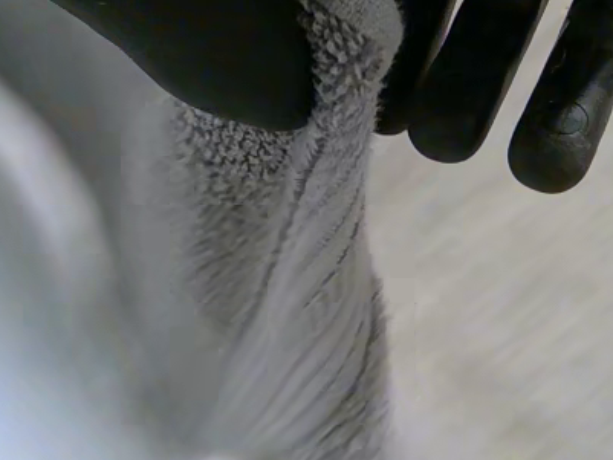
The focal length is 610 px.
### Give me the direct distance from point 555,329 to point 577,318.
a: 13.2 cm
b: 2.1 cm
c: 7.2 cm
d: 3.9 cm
b

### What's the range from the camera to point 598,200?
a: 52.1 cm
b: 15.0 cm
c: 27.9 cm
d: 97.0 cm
a

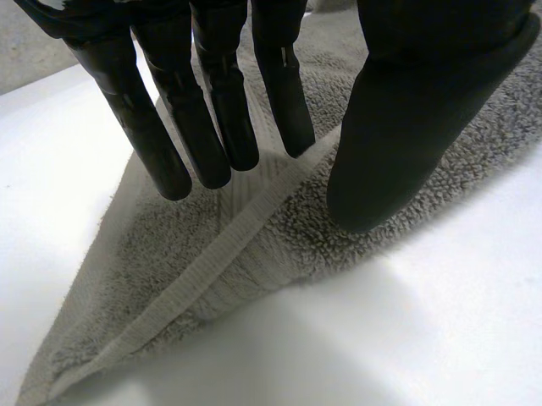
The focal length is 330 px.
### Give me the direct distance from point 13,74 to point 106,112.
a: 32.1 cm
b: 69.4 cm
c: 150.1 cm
a

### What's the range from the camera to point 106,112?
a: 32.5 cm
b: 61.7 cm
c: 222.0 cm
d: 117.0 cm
a

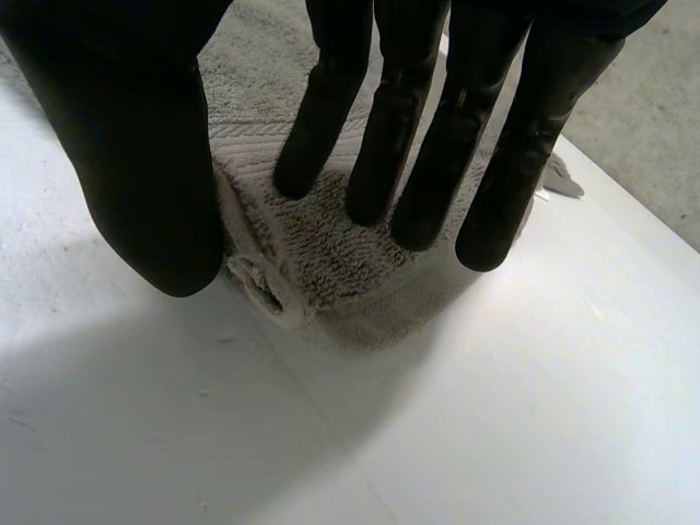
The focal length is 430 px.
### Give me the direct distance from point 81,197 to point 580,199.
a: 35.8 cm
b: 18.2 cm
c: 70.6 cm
a

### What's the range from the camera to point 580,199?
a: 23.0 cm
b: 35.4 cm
b

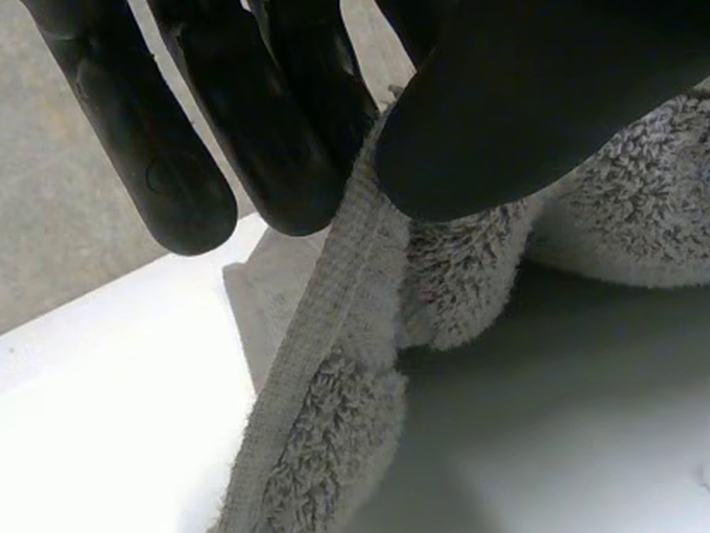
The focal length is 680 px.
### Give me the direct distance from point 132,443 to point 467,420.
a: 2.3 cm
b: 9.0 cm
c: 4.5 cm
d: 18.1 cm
d

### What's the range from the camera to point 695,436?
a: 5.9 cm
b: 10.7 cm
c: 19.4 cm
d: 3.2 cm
c

